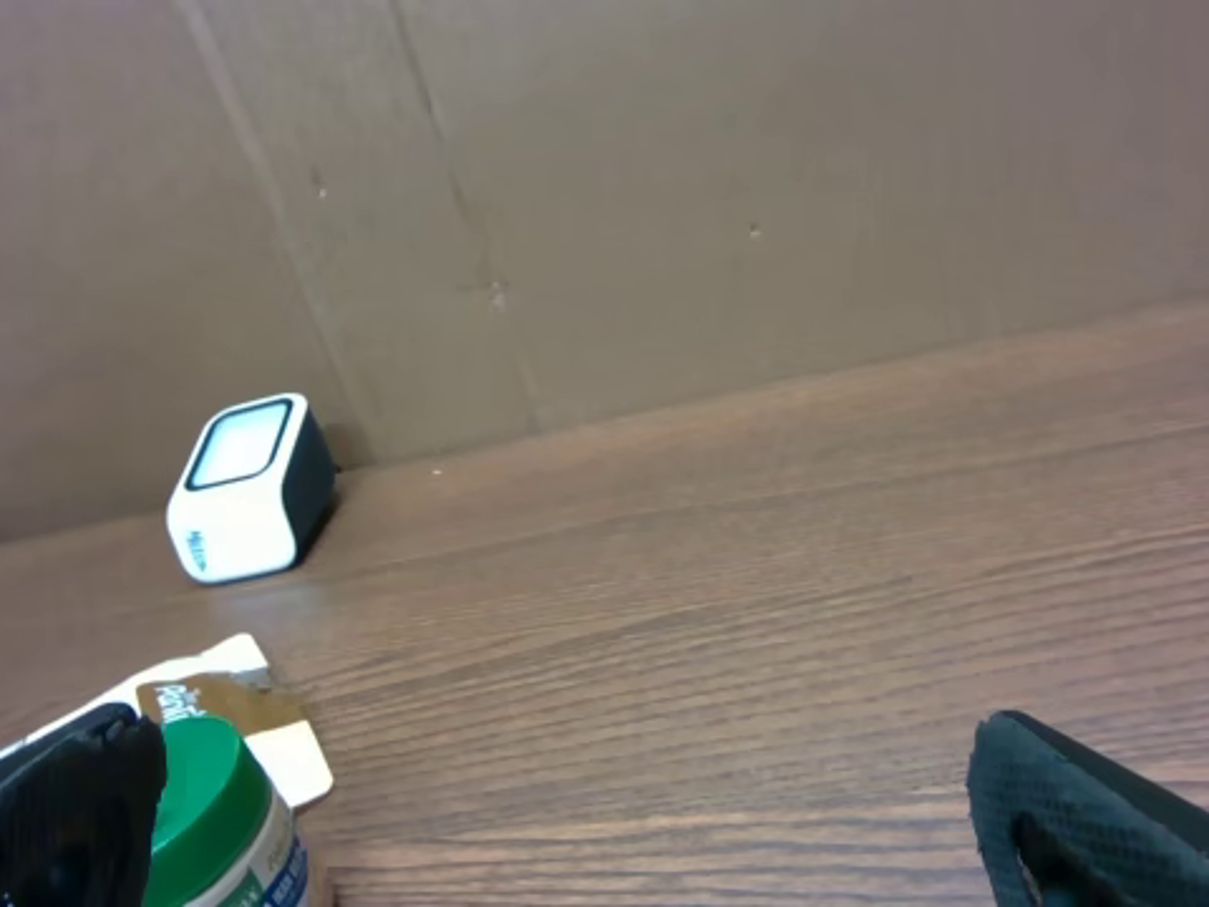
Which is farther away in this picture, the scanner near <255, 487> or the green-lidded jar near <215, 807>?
the scanner

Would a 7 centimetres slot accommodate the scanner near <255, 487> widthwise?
no

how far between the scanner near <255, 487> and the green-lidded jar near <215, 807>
32.8 centimetres

